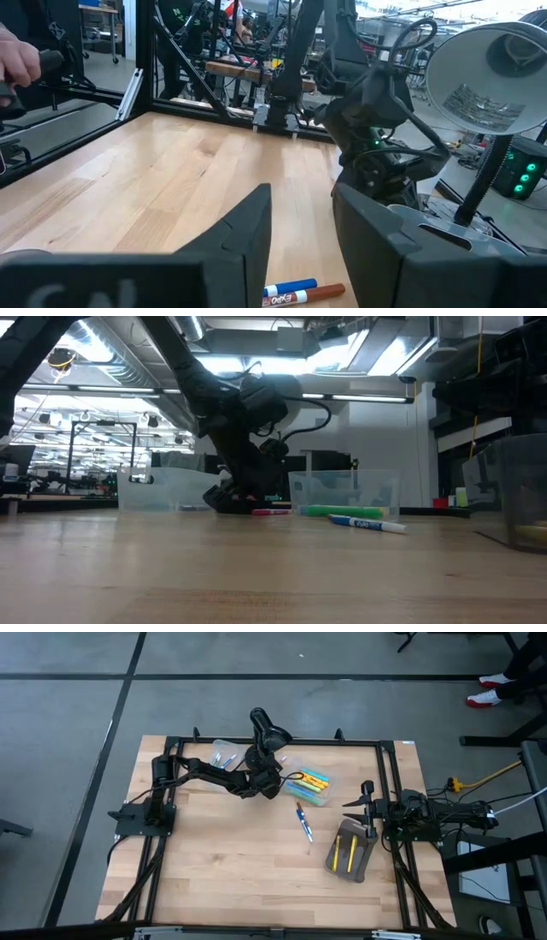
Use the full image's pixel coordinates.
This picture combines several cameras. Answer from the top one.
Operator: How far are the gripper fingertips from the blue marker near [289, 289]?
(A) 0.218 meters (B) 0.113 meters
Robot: (A)
